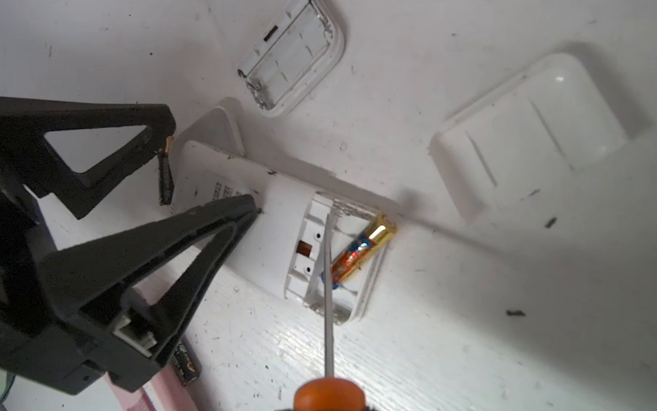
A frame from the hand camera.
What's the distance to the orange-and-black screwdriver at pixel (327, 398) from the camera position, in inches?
3.0

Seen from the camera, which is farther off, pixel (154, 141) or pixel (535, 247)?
pixel (154, 141)

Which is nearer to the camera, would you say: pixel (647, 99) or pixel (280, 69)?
pixel (647, 99)

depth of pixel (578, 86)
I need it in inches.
4.6

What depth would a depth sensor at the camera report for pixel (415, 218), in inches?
5.7

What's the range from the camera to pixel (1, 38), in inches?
14.2

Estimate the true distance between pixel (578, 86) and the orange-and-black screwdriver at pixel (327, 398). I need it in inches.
4.9

